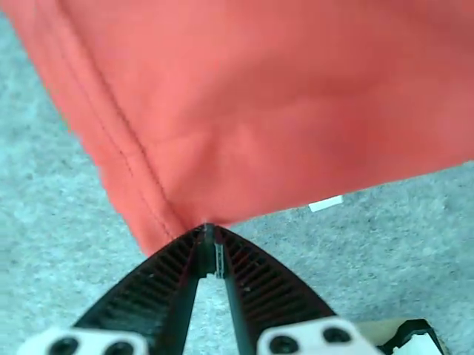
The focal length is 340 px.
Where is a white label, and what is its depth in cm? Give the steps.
Pixel: (326, 203)
Edges: (309, 208), (342, 199)
Size in pixels = sqrt((342 - 309)^2 + (208 - 199)^2) = 34 px
True size ≈ 1.5 cm
Distance from the camera = focal length * true size / size in pixels = 340 * 1.5 / 34 = 15.0 cm
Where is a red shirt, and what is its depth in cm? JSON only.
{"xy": [281, 103], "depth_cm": 12.4}
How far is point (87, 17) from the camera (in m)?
0.106
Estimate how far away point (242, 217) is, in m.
0.150
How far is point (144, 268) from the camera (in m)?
0.101
